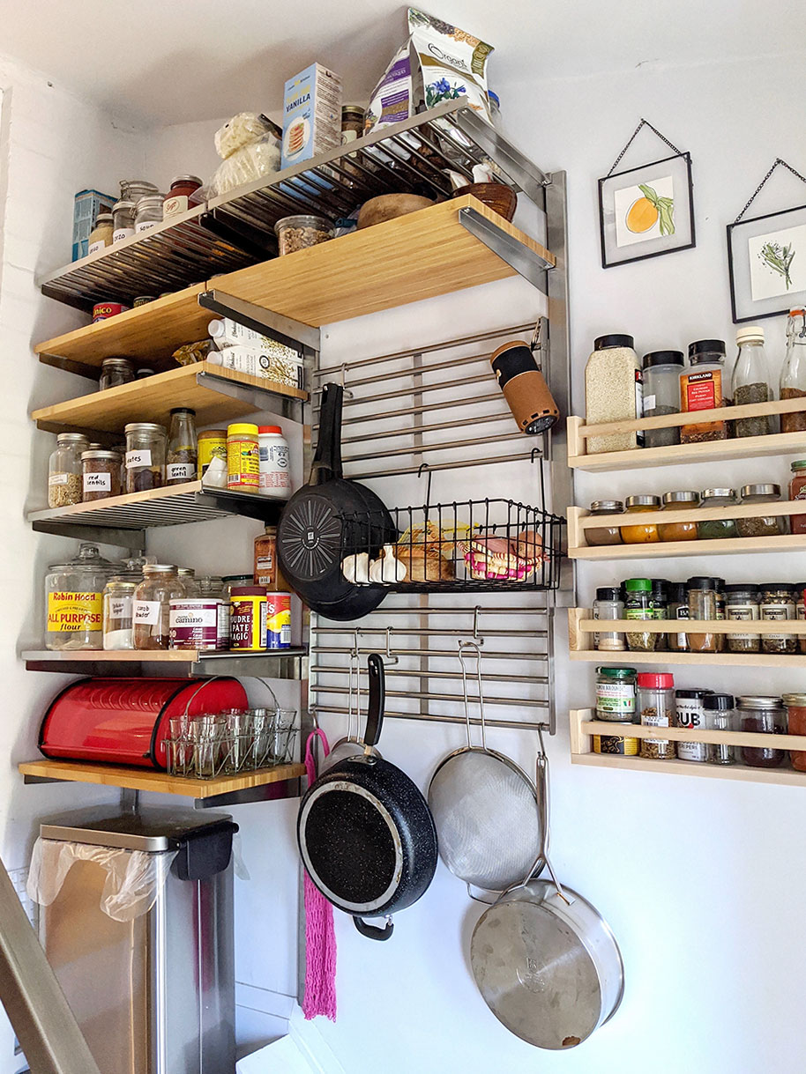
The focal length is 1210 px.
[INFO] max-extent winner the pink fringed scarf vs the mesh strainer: the pink fringed scarf
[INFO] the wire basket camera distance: 6.2ft
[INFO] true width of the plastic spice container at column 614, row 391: 0.3ft
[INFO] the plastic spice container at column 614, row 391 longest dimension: 0.6ft
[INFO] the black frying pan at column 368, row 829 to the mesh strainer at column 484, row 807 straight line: 0.6ft
